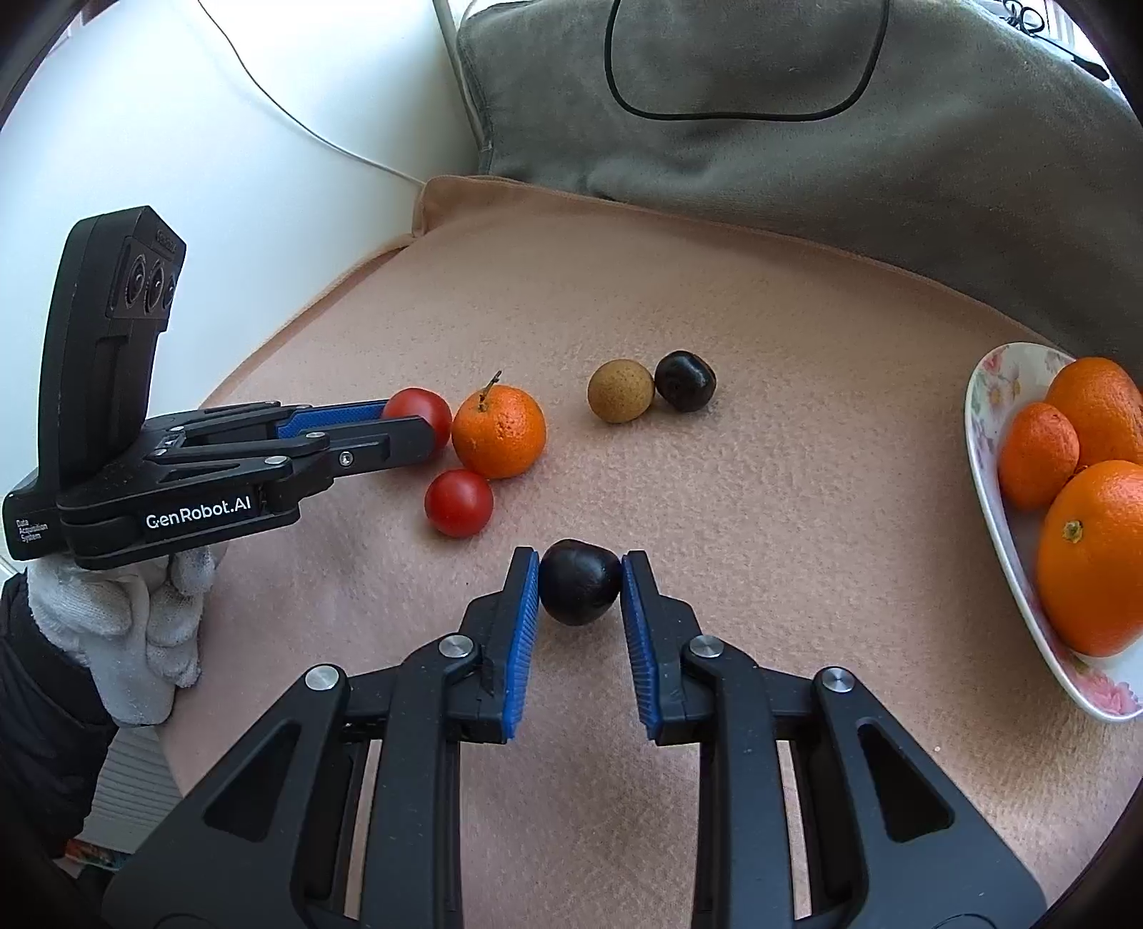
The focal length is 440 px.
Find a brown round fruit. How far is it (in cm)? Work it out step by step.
Location: (620, 390)
Edge pixels: (587, 391), (654, 391)
Span in pixels = 654 - 587 = 67 px
True span ≈ 2.6 cm
Distance = focal length * true span / span in pixels = 440 * 2.6 / 67 = 17.1 cm
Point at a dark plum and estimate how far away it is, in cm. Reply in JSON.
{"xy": [579, 583], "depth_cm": 11.5}
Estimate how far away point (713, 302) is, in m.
0.216
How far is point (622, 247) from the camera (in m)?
0.269
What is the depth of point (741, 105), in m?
0.181
